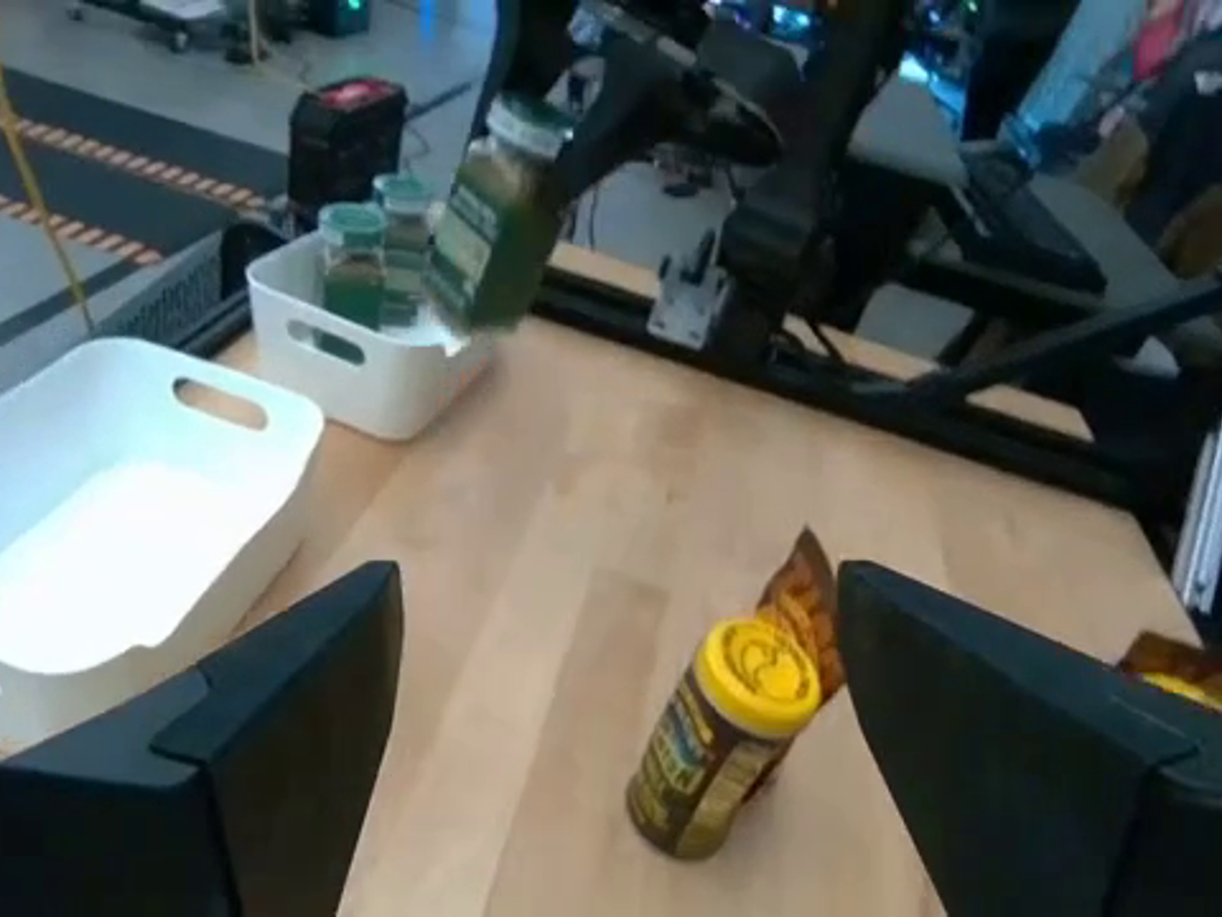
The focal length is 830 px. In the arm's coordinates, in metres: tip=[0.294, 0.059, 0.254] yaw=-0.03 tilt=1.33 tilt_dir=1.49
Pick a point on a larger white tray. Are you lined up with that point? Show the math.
Larger white tray: pixel (77, 520)
Spot straight below the gripper: below the image
Error right in the image ≈ -0.209 m
Error up in the image ≈ 0.265 m
Image right, in the arm's axes = (cos(yaw), sin(yaw)) = (cos(-0.03), sin(-0.03)) = (1.000, -0.030)
Image up, in the arm's axes = (-sin(yaw), cos(yaw)) = (0.030, 1.000)
Move = error right × image right + error up × image up = -0.209 × (1.000, -0.030) + 0.265 × (0.030, 1.000) = (-0.201, 0.271) m
Goal = tip + move = (0.294, 0.059) + (-0.201, 0.271) = (0.093, 0.330) m
Distance to move = √((-0.201)² + 0.271²) = 0.337 m
Lined up (within 0.02 m)? 0.337 ≥ 0.02, so no
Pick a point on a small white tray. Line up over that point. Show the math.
Small white tray: pixel (385, 383)
Spot straight below the gripper: below the image
Error right in the image ≈ -0.068 m
Error up in the image ≈ 0.380 m
Image right, in the arm's axes = (cos(yaw), sin(yaw)) = (cos(-0.03), sin(-0.03)) = (1.000, -0.030)
Image up, in the arm's axes = (-sin(yaw), cos(yaw)) = (0.030, 1.000)
Move = error right × image right + error up × image up = -0.068 × (1.000, -0.030) + 0.380 × (0.030, 1.000) = (-0.057, 0.382) m
Goal = tip + move = (0.294, 0.059) + (-0.057, 0.382) = (0.237, 0.441) m
Distance to move = √((-0.057)² + 0.382²) = 0.386 m
Lined up to begin with (within 0.02 m)? 0.386 ≥ 0.02, so no
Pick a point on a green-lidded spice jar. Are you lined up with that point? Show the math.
Green-lidded spice jar: pixel (487, 225)
Spot straight below the gripper: below the image
Error right in the image ≈ -0.024 m
Error up in the image ≈ 0.279 m
Image right, in the arm's axes = (cos(yaw), sin(yaw)) = (cos(-0.03), sin(-0.03)) = (1.000, -0.030)
Image up, in the arm's axes = (-sin(yaw), cos(yaw)) = (0.030, 1.000)
Move = error right × image right + error up × image up = -0.024 × (1.000, -0.030) + 0.279 × (0.030, 1.000) = (-0.016, 0.280) m
Goal = tip + move = (0.294, 0.059) + (-0.016, 0.280) = (0.278, 0.339) m
Distance to move = √((-0.016)² + 0.280²) = 0.280 m
Lined up (within 0.02 m)? 0.280 ≥ 0.02, so no
